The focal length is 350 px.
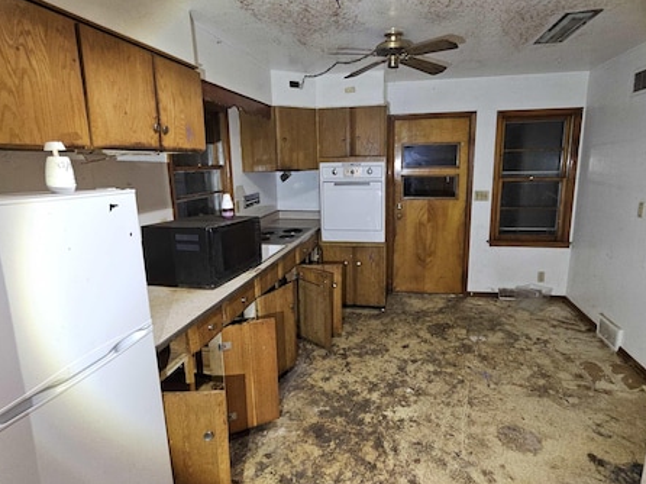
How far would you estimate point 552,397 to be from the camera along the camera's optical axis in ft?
7.11

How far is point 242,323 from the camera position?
186 centimetres

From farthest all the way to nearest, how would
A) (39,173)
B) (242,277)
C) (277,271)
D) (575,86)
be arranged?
(575,86) → (277,271) → (242,277) → (39,173)

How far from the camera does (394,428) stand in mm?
1990

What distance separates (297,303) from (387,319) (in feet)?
3.12

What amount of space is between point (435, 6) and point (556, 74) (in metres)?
2.18

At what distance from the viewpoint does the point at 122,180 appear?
6.33ft

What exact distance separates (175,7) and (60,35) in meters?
0.77

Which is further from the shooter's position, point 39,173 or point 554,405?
point 554,405

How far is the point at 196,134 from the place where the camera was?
6.38 feet

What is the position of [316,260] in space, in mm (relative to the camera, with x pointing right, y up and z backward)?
(-54, -172, -3529)

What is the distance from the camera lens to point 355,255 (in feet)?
11.4

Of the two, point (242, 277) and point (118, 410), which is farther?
point (242, 277)

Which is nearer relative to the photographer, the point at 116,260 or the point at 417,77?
the point at 116,260

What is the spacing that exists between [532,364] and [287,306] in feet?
6.01

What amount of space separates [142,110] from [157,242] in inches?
26.6

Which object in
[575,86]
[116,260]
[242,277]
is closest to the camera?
[116,260]

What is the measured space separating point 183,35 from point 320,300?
1953 millimetres

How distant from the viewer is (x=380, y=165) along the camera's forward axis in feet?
10.6

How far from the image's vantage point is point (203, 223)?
6.23ft

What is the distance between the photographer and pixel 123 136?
4.91 ft

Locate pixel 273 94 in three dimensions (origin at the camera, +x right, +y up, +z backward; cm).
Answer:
(-45, 136, -320)

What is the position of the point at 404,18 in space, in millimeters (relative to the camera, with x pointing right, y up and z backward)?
(490, 1330, -2015)
